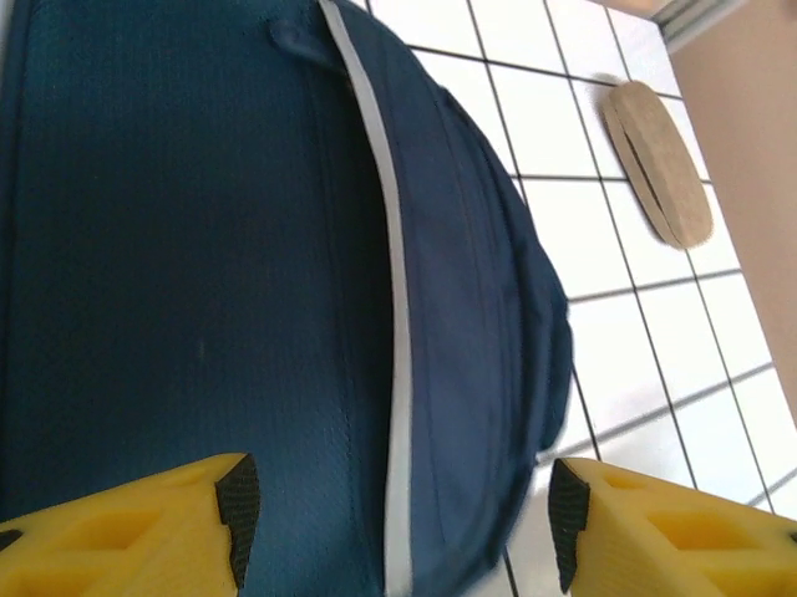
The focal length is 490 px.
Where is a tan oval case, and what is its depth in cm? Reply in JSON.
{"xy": [651, 149], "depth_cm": 42.1}
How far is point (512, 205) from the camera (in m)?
0.255
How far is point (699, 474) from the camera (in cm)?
39.4
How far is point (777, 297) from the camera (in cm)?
54.2
